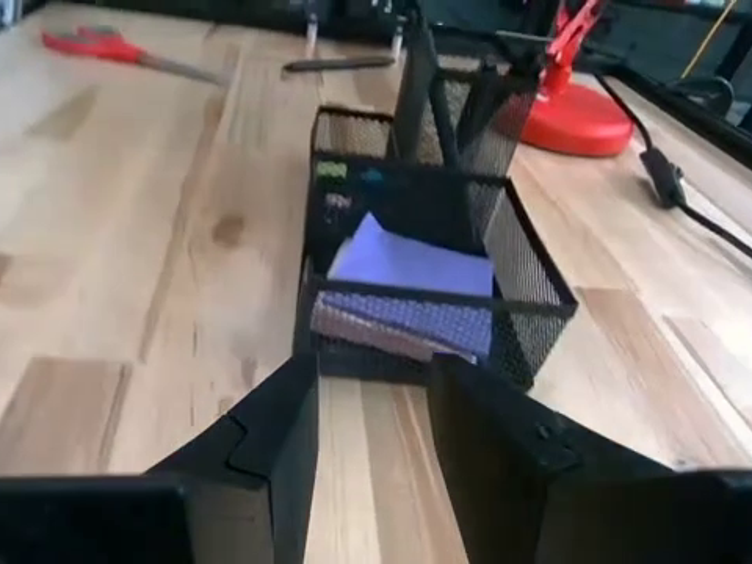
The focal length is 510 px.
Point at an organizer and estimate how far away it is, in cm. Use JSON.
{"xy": [375, 328], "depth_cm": 21.0}
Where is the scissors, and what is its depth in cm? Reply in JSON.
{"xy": [96, 41], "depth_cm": 48.2}
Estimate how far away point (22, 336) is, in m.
0.21
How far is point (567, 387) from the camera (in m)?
0.23
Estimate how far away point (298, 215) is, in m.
0.31
